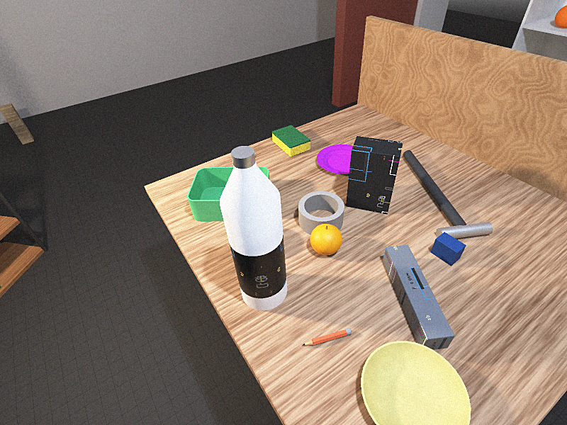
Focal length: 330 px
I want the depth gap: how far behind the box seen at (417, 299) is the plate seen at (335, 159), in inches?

15.1in

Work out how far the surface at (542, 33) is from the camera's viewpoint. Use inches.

56.1in

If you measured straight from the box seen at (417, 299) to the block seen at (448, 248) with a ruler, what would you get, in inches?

5.7in

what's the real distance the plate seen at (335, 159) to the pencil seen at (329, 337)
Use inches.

21.1in

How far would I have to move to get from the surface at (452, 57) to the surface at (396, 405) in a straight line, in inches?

32.3in

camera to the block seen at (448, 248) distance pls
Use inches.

25.3in

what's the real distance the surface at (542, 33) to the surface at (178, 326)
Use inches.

76.5in

